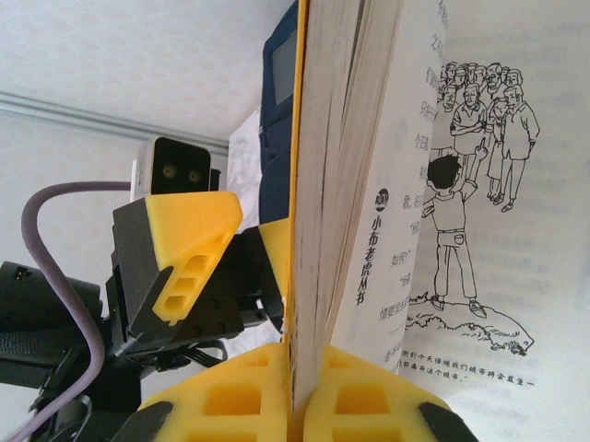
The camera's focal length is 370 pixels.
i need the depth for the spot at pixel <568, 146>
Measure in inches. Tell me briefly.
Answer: 8.7 inches, roughly.
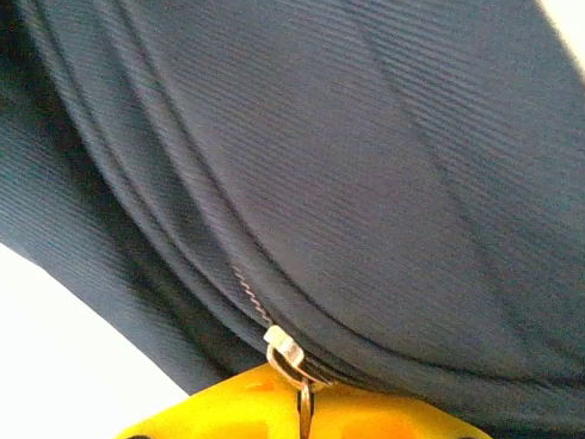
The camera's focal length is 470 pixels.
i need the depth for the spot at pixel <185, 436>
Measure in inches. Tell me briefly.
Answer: 2.6 inches, roughly.
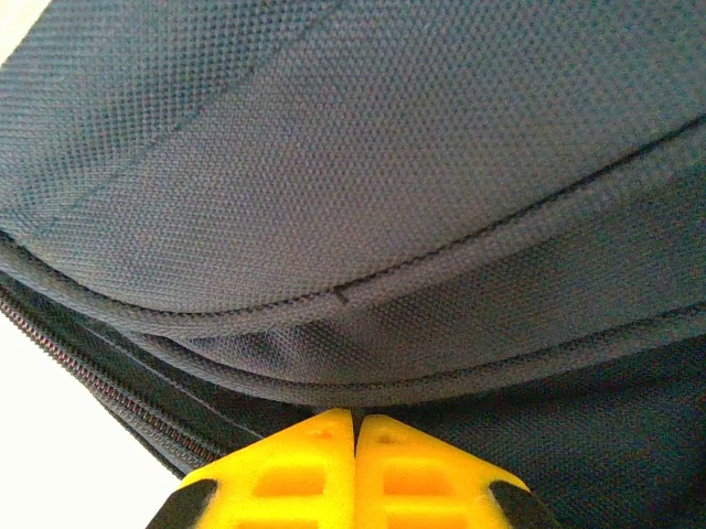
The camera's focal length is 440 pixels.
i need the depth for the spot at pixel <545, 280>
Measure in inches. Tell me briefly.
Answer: 2.7 inches, roughly.
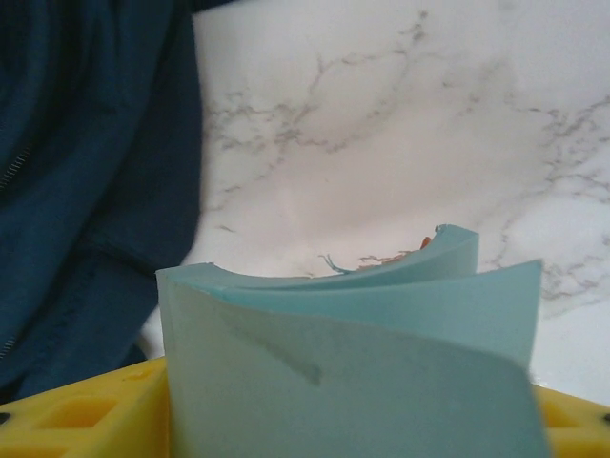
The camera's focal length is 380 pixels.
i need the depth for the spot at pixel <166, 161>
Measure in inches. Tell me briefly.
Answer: 7.1 inches, roughly.
